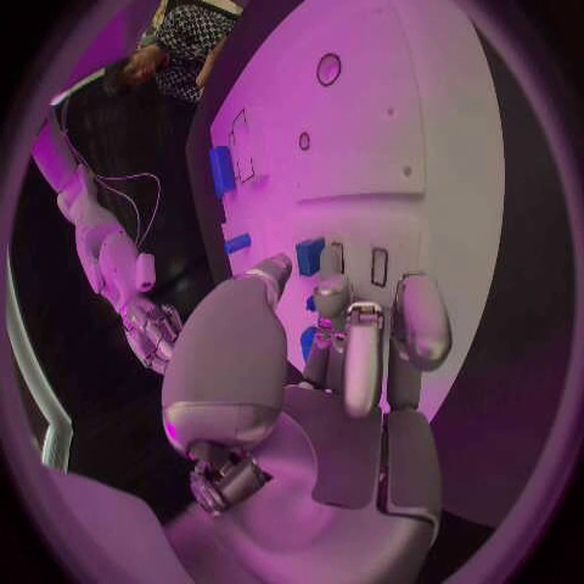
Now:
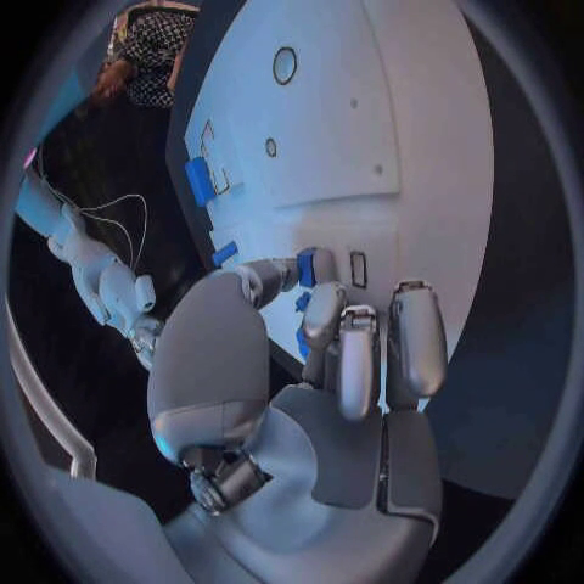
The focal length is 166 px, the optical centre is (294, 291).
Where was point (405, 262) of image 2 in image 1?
[424, 262]
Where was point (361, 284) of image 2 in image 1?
[381, 282]
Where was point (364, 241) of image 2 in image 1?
[387, 239]
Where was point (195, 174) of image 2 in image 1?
[218, 162]
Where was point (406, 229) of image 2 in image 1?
[428, 230]
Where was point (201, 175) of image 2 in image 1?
[223, 164]
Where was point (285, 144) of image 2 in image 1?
[318, 140]
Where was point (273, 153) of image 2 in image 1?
[305, 147]
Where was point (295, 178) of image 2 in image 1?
[325, 172]
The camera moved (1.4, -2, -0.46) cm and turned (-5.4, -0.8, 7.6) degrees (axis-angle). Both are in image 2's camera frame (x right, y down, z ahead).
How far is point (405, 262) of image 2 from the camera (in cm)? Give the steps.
Same point in image 1: (424, 262)
Lens distortion: too large to triangulate
Depth: about 8.8 cm
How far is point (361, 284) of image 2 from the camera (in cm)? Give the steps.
Same point in image 1: (381, 282)
Lens distortion: too large to triangulate
Depth: about 11.4 cm
